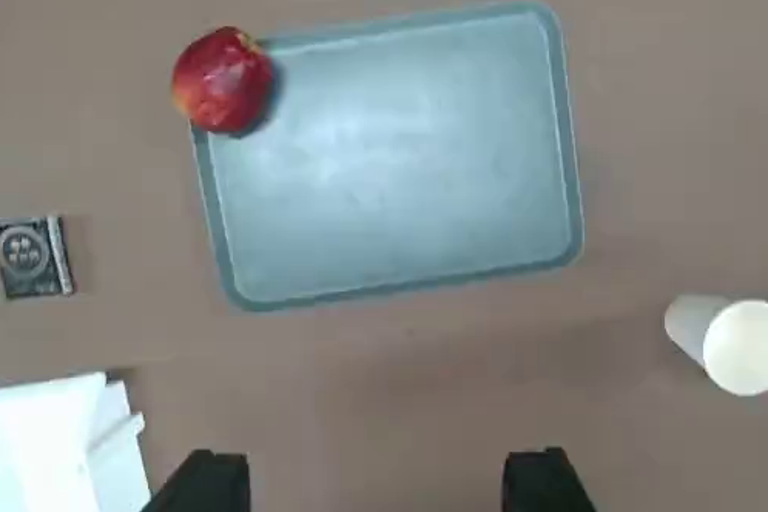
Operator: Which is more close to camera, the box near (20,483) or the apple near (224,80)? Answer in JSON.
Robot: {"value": "apple"}
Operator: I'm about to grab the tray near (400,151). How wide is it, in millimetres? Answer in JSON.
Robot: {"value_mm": 252}
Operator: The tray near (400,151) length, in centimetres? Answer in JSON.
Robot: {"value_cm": 35.6}
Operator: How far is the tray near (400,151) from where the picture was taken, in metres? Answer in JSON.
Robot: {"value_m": 0.563}
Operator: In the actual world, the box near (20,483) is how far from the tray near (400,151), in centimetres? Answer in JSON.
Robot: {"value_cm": 50.5}
